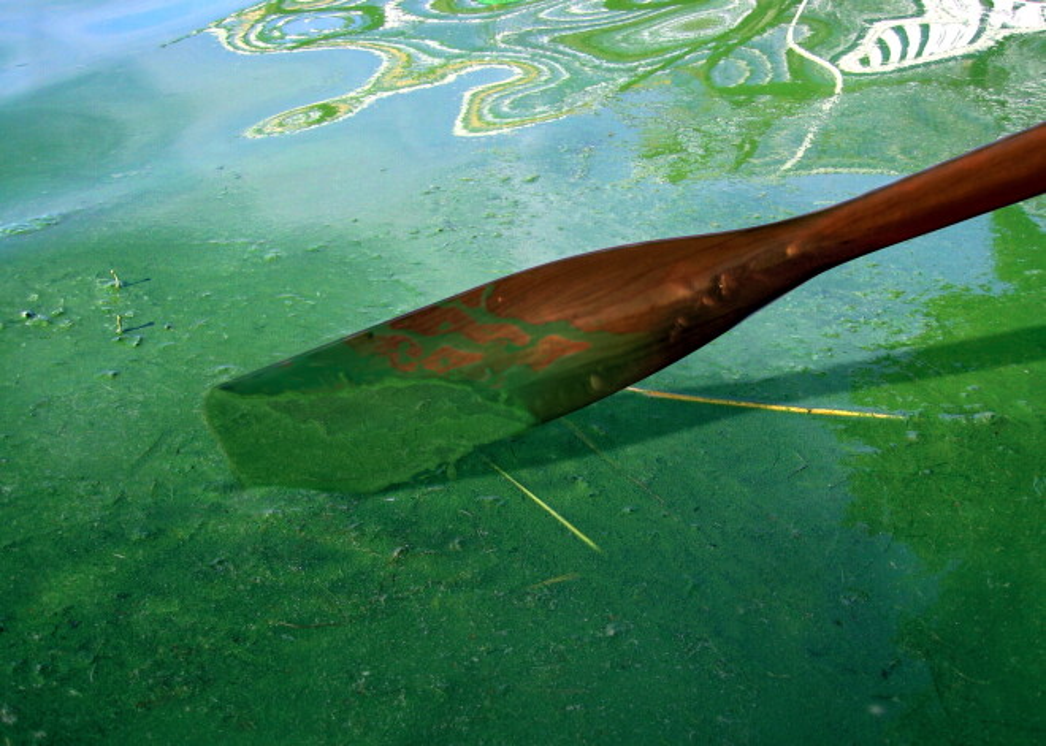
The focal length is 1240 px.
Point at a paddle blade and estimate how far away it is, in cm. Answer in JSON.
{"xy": [481, 365], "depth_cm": 99.1}
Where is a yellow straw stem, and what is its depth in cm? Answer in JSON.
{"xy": [769, 406], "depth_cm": 108.9}
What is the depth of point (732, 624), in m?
0.880
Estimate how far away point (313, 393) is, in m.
1.015
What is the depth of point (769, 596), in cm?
90.0
